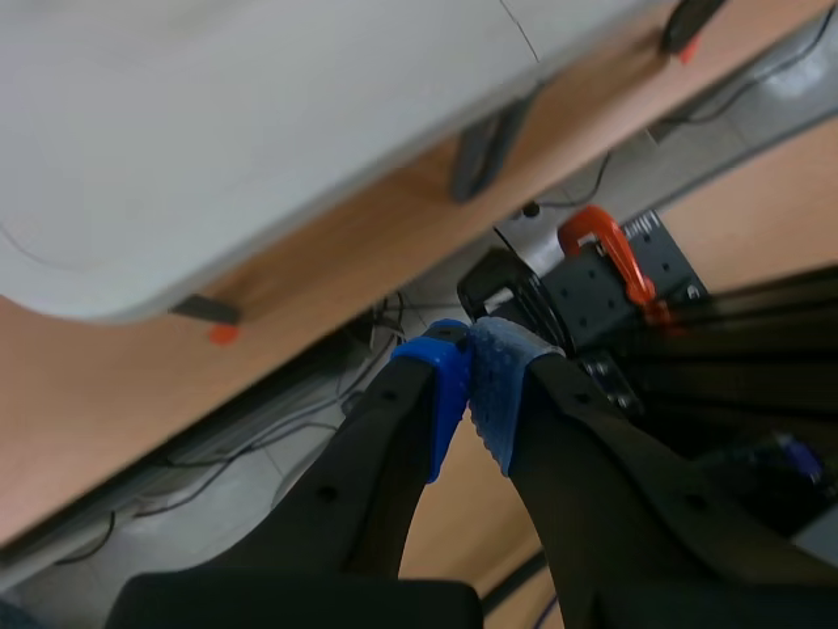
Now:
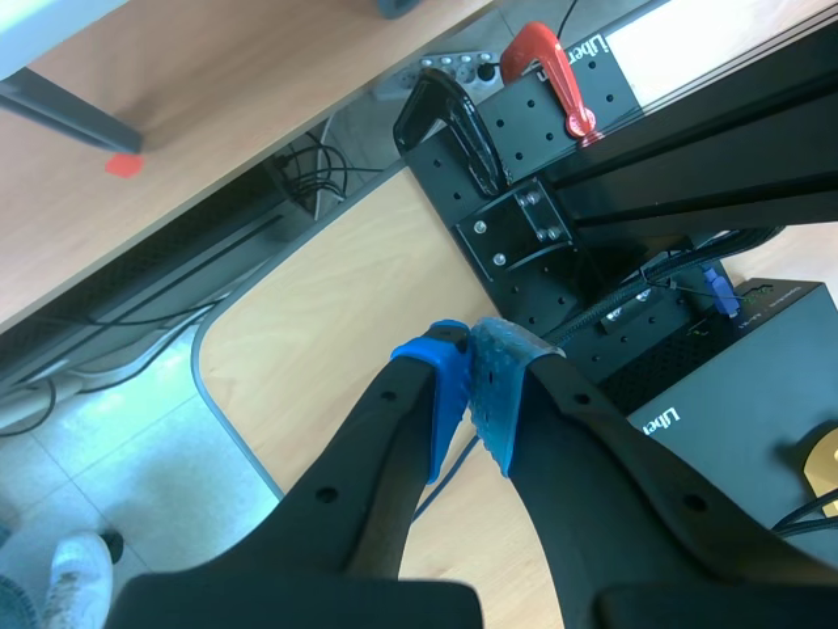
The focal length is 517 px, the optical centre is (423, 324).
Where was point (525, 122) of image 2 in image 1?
[587, 291]
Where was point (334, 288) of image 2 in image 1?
hidden
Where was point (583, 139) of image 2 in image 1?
[644, 306]
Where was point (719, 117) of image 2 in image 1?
[798, 350]
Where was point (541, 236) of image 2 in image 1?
[609, 400]
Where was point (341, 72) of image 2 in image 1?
[417, 250]
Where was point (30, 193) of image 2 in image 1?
[140, 360]
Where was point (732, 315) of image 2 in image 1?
[814, 476]
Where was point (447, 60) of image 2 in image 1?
hidden
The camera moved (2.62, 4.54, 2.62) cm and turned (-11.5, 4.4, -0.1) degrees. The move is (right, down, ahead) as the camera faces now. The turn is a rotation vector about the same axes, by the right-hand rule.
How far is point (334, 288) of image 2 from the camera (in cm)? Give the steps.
In image 1: hidden, so can't triangulate
Estimated depth ≈ 41.6 cm
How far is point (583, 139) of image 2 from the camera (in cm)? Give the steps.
In image 1: (644, 306)
Lens distortion: small
Corrected for the turn = (644, 306) rotated by (11.5, -4.4, 0.1) degrees = (604, 202)
Disparity in y = 202 − 139 = 63 px
Pixels from centre = 202 − 324 = -122 px
Depth = (focal length × move down − pixels from centre × move ahead) ÷ disparity = (517 × 4.54 − (-122) × 2.62) ÷ 63 = (2347.18 − (-319.64)) ÷ 63 = 2666.82 ÷ 63 = 42.3 cm
